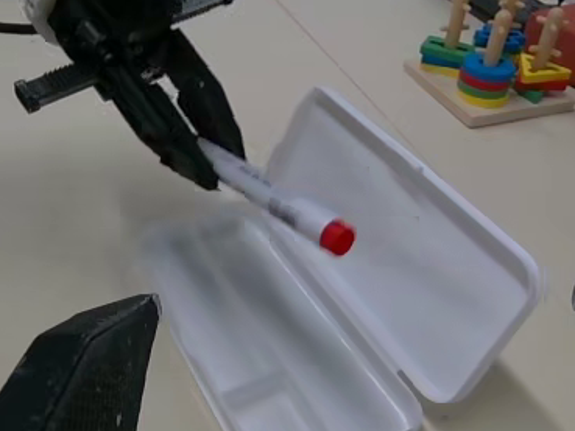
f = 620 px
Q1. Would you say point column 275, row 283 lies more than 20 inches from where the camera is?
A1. No

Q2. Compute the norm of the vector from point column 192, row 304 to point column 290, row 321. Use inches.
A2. I'd say 2.3 inches.

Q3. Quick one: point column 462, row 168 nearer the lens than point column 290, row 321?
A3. No

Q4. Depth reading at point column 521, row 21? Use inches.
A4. 26.7 inches from the camera.

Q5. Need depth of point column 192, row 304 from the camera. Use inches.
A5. About 14.0 inches.

